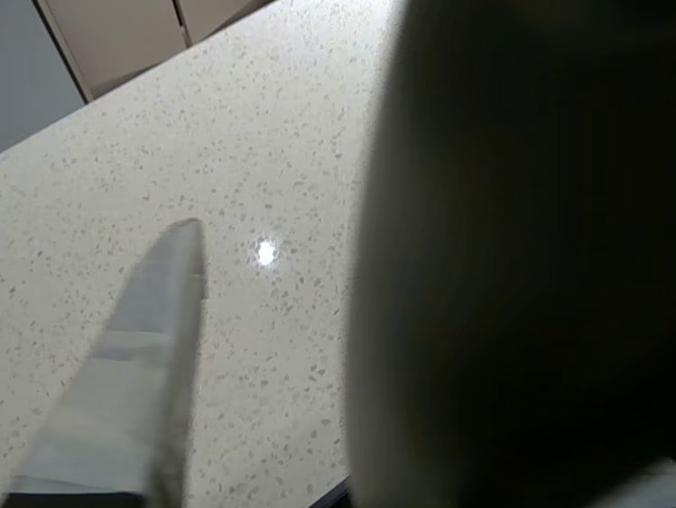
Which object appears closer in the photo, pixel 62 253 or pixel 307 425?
pixel 307 425

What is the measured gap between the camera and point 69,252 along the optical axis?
13.21 inches

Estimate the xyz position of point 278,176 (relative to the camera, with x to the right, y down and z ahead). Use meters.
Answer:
(-0.037, -0.047, 0.357)

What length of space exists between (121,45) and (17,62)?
298 mm

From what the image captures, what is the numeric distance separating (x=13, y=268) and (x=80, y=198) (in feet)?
0.204

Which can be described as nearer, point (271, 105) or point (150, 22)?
point (271, 105)

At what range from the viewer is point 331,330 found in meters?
0.288

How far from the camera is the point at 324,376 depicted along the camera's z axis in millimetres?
273

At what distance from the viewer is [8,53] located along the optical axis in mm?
1300

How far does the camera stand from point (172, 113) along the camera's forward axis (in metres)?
0.406

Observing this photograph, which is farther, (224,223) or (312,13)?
(312,13)

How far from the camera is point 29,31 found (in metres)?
1.315

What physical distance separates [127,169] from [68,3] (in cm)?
127.9

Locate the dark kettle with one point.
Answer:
(585, 251)

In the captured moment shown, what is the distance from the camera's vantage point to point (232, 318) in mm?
297

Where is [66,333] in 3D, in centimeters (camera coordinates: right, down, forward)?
(-14.7, 4.3, 30.0)

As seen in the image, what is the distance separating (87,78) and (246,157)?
1.380m

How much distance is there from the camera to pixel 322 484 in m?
0.241
